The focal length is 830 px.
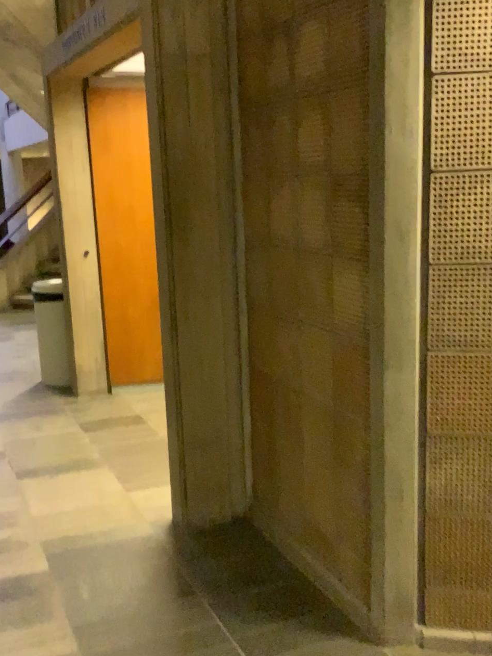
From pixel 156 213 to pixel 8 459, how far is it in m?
1.96

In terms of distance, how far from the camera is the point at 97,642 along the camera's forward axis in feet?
8.85

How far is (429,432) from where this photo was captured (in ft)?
7.89

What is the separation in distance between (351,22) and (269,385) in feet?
4.60

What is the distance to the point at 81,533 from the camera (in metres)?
3.55

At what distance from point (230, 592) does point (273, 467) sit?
533mm

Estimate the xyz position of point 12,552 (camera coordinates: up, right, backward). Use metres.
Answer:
(-0.92, -0.95, -3.40)

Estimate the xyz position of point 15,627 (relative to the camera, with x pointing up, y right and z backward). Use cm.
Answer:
(-102, -78, -282)

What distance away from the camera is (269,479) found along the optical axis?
11.0 feet

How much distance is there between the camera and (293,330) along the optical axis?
9.91ft

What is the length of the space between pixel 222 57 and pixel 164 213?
659 mm

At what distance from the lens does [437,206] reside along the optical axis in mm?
2298

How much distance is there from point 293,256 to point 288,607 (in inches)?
48.7

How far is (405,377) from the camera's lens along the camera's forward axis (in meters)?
2.36

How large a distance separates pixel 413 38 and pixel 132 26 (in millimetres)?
1846

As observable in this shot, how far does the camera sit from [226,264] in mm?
3450

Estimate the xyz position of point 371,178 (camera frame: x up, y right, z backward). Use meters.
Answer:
(0.42, 0.36, -2.37)

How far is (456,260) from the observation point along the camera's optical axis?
231 cm
